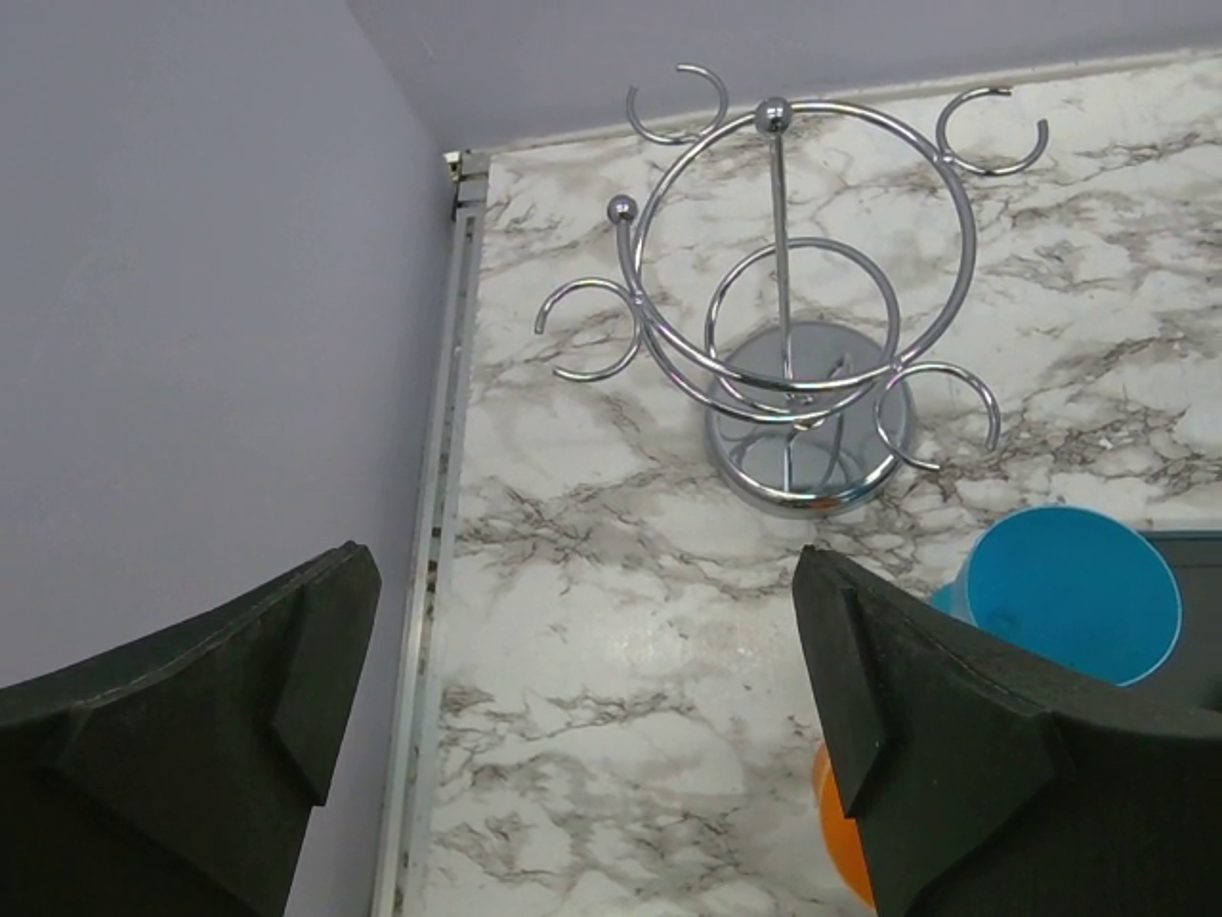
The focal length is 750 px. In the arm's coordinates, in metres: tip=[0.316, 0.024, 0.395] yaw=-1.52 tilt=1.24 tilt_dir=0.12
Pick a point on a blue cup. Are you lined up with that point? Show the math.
Blue cup: at (1058, 581)
Where the gripper would land if lowered straight down: (720, 690)
Error right in the image ≈ 0.179 m
Error up in the image ≈ 0.041 m
Image right, in the arm's axes = (cos(yaw), sin(yaw)) = (cos(-1.52), sin(-1.52)) = (0.051, -0.999)
Image up, in the arm's axes = (-sin(yaw), cos(yaw)) = (0.999, 0.051)
Move = error right · image right + error up · image up = 0.179 · (0.051, -0.999) + 0.041 · (0.999, 0.051) = (0.050, -0.177) m
Goal = tip + move = (0.316, 0.024) + (0.050, -0.177) = (0.366, -0.153) m
Length of the move = √(0.050² + (-0.177)²) = 0.184 m
Lined up (within 0.02 m)? 0.184 ≥ 0.02, so no
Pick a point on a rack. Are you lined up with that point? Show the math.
Rack: at (821, 449)
Where the gripper would land if lowered straight down: (720, 690)
Error right in the image ≈ 0.080 m
Error up in the image ≈ 0.158 m
Image right, in the arm's axes = (cos(yaw), sin(yaw)) = (cos(-1.52), sin(-1.52)) = (0.051, -0.999)
Image up, in the arm's axes = (-sin(yaw), cos(yaw)) = (0.999, 0.051)
Move = error right · image right + error up · image up = 0.080 · (0.051, -0.999) + 0.158 · (0.999, 0.051) = (0.162, -0.072) m
Goal = tip + move = (0.316, 0.024) + (0.162, -0.072) = (0.478, -0.048) m
Length of the move = √(0.162² + (-0.072)²) = 0.177 m
Lined up (within 0.02 m)? 0.177 ≥ 0.02, so no
